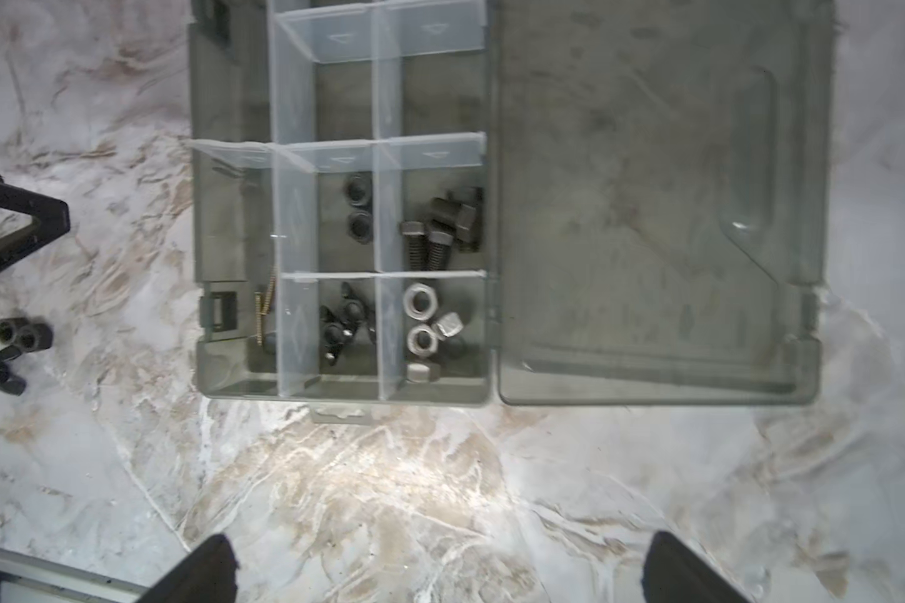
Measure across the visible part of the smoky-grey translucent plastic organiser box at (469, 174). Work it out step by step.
Actual size ≈ 40.6 cm
Edge pixels: (194, 174), (825, 174)
Size in the image = 825 - 194 = 631 px
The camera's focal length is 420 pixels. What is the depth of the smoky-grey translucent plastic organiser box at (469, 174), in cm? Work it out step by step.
Depth = focal length * actual size / size in the image = 420 * 40.6 / 631 = 27.0 cm
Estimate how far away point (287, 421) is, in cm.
32.7
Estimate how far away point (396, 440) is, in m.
0.315
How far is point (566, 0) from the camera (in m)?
0.283
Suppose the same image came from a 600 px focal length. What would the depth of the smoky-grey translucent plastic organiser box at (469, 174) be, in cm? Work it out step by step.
Depth = focal length * actual size / size in the image = 600 * 40.6 / 631 = 38.6 cm
